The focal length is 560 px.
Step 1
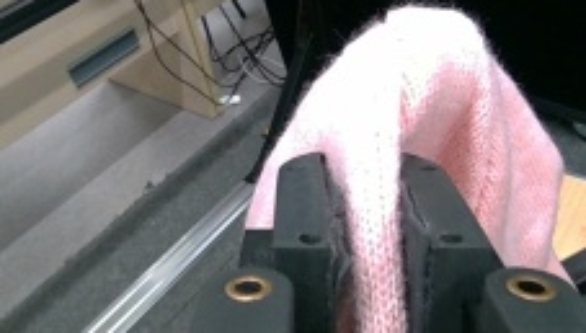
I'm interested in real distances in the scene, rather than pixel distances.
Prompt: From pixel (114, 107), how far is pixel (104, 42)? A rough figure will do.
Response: About 0.5 m.

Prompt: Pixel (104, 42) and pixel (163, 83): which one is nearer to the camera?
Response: Pixel (104, 42).

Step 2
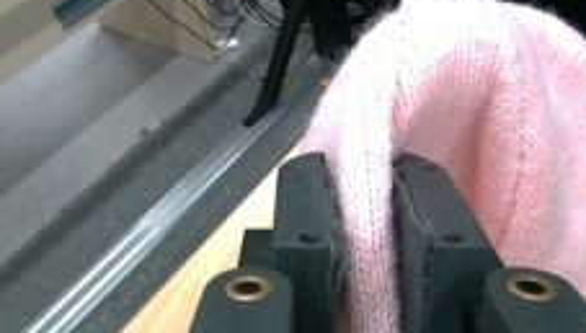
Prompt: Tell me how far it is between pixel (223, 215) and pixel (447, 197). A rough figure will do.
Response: About 1.2 m.

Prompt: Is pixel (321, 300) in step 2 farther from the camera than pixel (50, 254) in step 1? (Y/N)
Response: N.

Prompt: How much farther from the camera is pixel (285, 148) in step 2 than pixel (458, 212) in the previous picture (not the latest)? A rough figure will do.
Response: 1.3 m.

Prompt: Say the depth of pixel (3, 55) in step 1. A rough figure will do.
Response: About 1.2 m.

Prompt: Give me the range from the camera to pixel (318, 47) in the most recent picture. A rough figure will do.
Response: About 1.6 m.

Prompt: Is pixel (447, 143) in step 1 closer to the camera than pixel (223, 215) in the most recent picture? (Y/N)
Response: Y.

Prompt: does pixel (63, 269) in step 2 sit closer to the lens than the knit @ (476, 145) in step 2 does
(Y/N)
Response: N.

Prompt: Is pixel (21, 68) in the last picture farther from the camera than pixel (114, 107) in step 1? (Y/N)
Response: N.

